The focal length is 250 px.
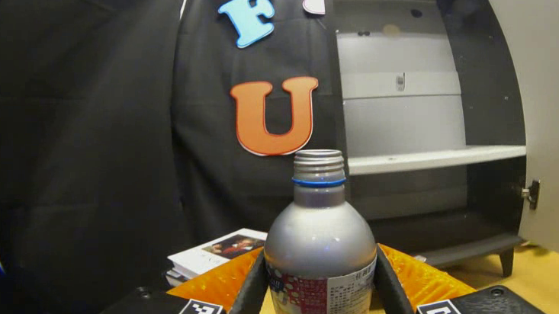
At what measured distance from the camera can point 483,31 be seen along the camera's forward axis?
1.058ft

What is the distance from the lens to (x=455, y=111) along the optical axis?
1.678ft

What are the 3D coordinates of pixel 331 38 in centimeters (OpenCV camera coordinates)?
(7.1, -20.2, 32.0)

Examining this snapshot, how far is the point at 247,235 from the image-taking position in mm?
600

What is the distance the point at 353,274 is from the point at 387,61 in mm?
622

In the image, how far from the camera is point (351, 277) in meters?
0.096

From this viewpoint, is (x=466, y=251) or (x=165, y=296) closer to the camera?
(x=165, y=296)

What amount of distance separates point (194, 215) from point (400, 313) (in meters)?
0.922

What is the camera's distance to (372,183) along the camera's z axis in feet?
1.841

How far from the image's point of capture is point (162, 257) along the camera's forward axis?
0.753 metres

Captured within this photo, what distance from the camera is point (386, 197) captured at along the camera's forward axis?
55.7 centimetres

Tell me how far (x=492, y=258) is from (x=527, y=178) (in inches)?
11.71

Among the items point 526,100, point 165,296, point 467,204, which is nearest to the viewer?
point 165,296

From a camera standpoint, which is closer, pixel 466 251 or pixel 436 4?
pixel 466 251

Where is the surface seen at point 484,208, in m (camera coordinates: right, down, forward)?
(0.467, 0.151, 0.409)

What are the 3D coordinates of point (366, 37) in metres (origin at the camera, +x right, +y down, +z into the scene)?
(0.224, -0.371, 0.560)

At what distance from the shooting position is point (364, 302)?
0.347 feet

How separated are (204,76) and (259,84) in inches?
9.14

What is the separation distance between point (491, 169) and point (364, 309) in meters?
0.499

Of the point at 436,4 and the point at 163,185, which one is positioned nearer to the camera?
the point at 436,4

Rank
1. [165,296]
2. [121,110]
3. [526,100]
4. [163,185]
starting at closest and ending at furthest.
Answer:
[165,296] < [526,100] < [121,110] < [163,185]

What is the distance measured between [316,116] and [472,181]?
533 mm

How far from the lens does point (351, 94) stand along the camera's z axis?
575 millimetres
